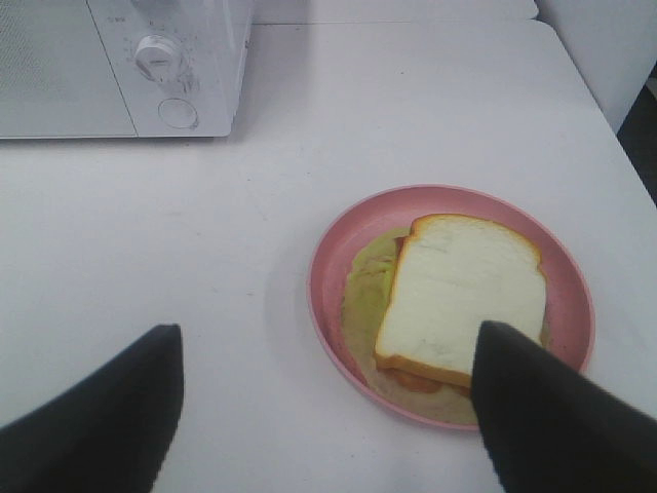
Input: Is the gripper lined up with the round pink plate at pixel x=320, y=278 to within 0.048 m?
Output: No
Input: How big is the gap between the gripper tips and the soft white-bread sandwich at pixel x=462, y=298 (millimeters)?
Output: Around 250 mm
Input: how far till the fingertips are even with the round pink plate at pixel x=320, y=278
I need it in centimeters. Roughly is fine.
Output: Around 26 cm
